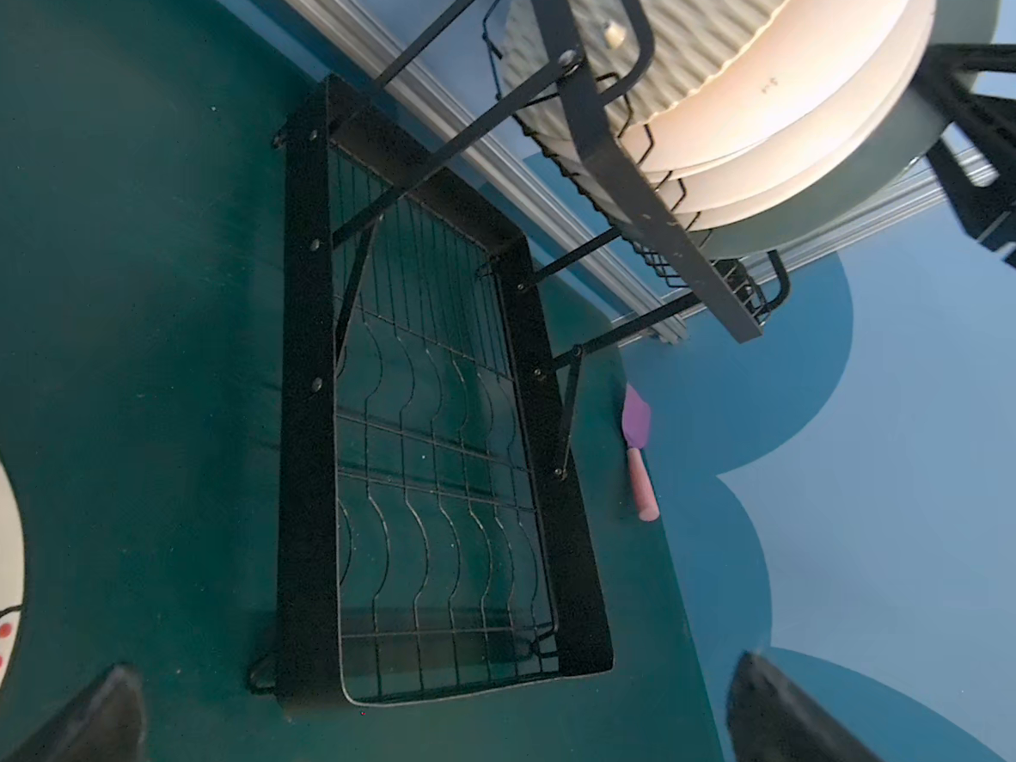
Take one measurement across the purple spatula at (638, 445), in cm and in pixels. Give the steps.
Physical size ≈ 17.9 cm
Edge pixels: (634, 389), (645, 520)
Size in pixels = √((645 - 634)² + (520 - 389)²) = 131 px
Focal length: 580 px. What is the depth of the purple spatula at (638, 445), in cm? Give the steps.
Distance from the camera = focal length · physical size / size in pixels = 580 · 17.9 / 131 = 79.3 cm
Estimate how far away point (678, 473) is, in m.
0.842
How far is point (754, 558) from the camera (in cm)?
75.5
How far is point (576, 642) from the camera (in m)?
0.464
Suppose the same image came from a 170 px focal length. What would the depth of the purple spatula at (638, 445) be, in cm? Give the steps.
Distance from the camera = focal length · physical size / size in pixels = 170 · 17.9 / 131 = 23.2 cm
